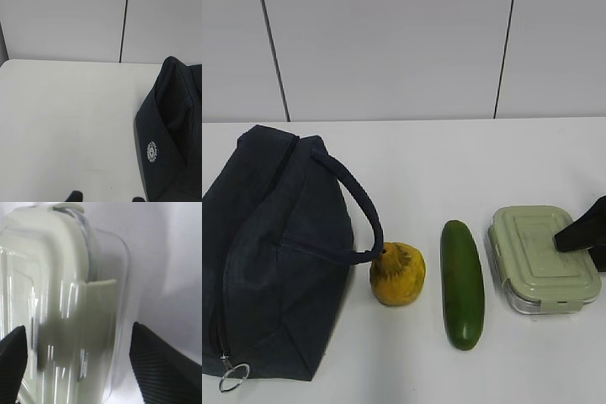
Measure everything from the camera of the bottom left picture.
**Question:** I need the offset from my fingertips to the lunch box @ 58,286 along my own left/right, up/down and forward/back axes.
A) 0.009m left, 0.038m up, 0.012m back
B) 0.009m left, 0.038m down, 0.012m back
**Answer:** A) 0.009m left, 0.038m up, 0.012m back

